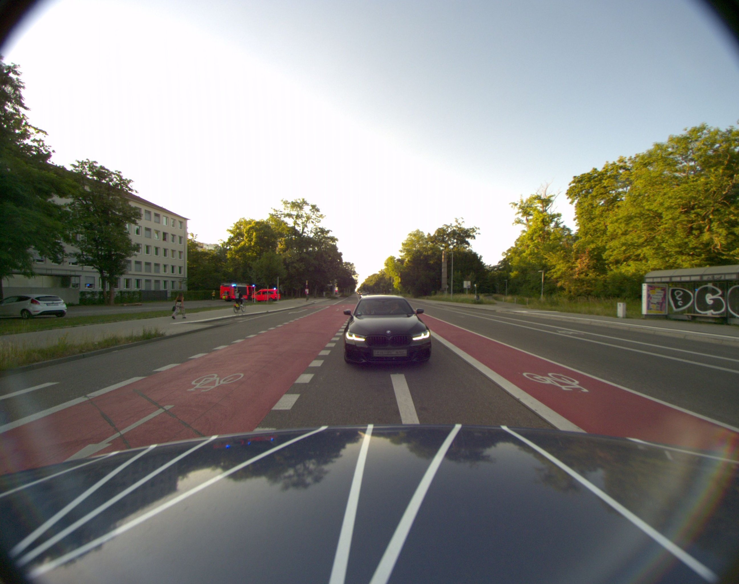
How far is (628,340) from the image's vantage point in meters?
9.61

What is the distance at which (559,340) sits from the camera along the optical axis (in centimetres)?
936

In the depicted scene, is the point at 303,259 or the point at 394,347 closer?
the point at 394,347

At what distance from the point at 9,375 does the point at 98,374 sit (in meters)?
1.45

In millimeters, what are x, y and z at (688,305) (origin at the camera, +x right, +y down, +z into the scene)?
(18039, 581, 14747)

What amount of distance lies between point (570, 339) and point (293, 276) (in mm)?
49949

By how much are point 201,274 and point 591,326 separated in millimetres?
62022

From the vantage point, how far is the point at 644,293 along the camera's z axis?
51.8 feet

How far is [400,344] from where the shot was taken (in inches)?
204

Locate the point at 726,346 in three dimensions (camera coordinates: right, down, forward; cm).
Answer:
(1174, 170, 858)

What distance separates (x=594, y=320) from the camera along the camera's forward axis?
15.3m

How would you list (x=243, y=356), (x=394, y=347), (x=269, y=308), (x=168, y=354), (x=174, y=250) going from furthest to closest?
(x=174, y=250)
(x=269, y=308)
(x=168, y=354)
(x=243, y=356)
(x=394, y=347)

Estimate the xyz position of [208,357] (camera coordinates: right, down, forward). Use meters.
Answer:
(-4.39, 1.70, 7.03)

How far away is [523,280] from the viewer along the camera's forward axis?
6006cm

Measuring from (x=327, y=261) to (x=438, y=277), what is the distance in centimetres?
2785

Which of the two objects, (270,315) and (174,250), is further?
(174,250)

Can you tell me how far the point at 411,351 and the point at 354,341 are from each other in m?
1.10

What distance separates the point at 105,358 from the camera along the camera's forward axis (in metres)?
7.30

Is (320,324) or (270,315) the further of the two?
(270,315)

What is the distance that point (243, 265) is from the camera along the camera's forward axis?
59.4 m

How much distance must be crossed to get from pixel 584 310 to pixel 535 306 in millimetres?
5636

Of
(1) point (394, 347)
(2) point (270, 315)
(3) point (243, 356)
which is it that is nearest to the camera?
(1) point (394, 347)

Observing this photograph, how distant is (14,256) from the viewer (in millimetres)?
15304
